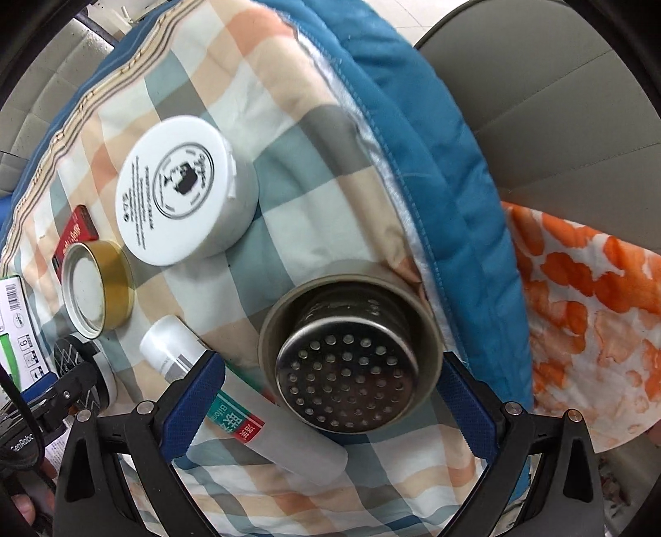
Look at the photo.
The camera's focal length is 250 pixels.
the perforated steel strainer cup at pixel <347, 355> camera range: 84 mm.
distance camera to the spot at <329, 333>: 82 mm.
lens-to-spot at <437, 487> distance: 159 mm.
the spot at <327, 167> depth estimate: 115 mm.
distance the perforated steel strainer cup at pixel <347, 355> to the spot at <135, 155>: 144 mm.
